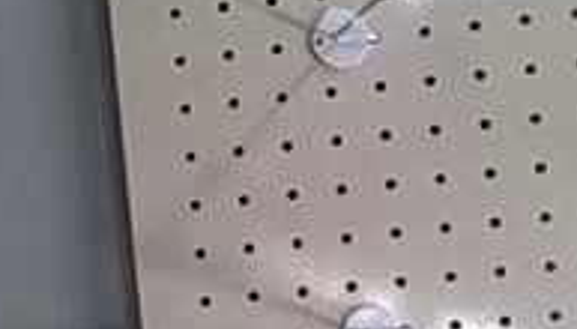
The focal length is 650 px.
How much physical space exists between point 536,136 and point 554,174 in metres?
0.025

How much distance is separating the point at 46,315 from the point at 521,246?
0.295m

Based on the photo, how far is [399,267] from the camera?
1.305 feet

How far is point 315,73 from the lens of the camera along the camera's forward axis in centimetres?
40.1

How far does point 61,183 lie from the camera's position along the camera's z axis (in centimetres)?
40.4

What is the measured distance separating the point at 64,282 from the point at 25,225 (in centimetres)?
4.5

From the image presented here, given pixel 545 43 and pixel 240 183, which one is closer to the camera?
pixel 240 183

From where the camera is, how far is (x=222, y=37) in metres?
0.396

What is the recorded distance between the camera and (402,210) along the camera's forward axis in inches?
15.78

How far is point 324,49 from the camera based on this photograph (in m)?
0.400

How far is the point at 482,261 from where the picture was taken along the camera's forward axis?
404 millimetres

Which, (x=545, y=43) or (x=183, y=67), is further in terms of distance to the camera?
(x=545, y=43)

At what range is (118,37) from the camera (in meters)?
0.388

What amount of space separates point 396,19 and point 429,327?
18.3 cm

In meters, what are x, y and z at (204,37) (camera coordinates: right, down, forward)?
(-0.052, -0.076, 0.395)

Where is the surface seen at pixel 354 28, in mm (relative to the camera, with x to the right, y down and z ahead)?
(35, -79, 402)

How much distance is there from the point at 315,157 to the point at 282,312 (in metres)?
0.095

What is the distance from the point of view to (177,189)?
0.385 meters

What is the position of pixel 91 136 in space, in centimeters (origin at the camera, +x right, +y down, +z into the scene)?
(-12.8, -1.9, 40.8)

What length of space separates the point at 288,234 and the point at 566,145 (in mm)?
169
